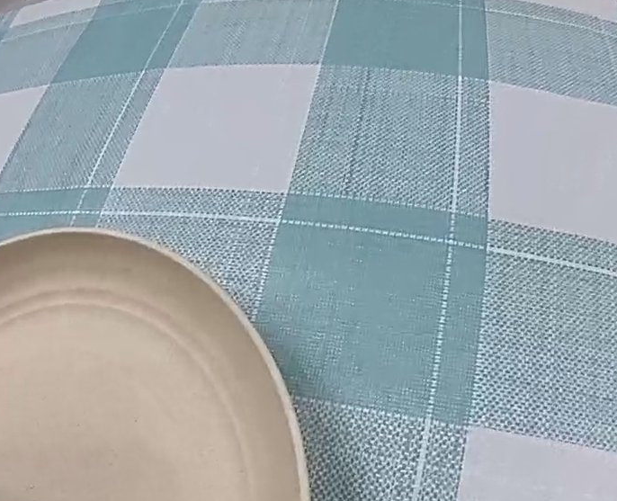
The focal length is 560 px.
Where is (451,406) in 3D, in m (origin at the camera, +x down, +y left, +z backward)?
(0.046, -0.045, -0.161)

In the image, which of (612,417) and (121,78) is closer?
(612,417)

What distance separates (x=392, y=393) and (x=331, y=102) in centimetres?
12.9

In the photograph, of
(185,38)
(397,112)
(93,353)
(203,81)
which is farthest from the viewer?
(185,38)

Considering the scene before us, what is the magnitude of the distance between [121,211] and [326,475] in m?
0.134

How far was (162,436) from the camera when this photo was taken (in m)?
0.163

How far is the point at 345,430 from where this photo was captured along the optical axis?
161mm

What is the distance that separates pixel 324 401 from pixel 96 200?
132 mm

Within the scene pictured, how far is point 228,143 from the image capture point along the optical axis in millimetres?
229

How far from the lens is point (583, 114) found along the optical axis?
216mm

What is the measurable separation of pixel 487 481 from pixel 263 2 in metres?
0.256

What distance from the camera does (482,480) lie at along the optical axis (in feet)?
0.485

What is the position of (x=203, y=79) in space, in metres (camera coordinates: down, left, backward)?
(-0.084, 0.047, -0.253)

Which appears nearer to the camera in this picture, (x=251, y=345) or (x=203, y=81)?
(x=251, y=345)

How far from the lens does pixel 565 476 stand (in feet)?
0.475

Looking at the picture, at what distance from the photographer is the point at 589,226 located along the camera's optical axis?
188mm

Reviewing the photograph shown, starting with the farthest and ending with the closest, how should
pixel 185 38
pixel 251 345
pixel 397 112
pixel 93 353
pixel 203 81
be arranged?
1. pixel 185 38
2. pixel 203 81
3. pixel 397 112
4. pixel 93 353
5. pixel 251 345

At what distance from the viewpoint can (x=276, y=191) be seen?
0.693ft

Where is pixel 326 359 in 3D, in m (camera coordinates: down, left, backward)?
(0.035, -0.006, -0.174)

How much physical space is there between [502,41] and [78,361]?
23.3cm

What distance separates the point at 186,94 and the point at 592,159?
177mm

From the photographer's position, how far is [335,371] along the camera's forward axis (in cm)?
17.1

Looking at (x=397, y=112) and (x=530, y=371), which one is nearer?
(x=530, y=371)
